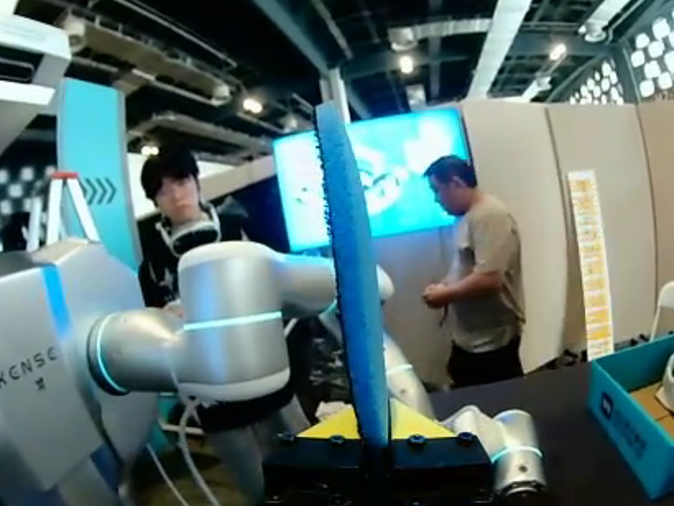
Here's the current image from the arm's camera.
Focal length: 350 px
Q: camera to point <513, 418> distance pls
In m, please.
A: About 0.543 meters from the camera.
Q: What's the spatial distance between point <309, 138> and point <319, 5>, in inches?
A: Straight line: 134.9 inches.
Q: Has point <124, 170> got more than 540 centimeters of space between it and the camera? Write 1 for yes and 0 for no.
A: 0
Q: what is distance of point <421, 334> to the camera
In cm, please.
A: Around 217.6 centimeters.
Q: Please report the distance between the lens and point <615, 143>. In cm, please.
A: Around 173.2 centimeters.
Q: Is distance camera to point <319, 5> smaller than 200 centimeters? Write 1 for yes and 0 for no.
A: 0
